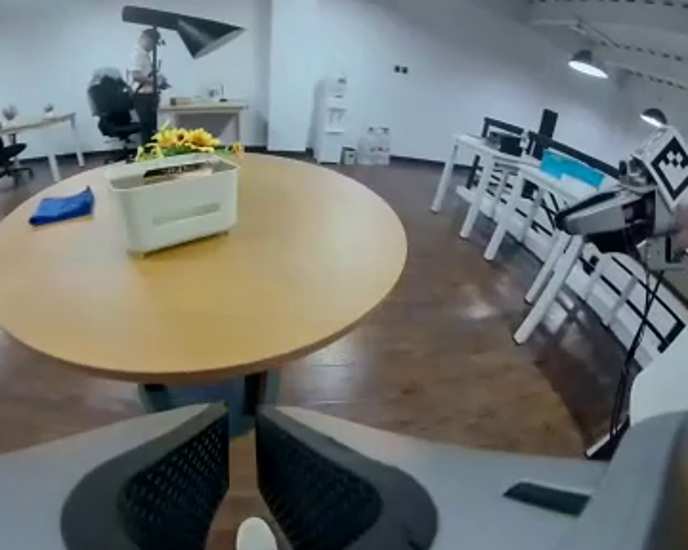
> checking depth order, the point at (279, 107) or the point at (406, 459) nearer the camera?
the point at (406, 459)
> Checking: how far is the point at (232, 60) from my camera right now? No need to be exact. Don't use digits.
three hundred twenty-one centimetres
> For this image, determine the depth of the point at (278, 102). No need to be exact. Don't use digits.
three hundred sixty-three centimetres
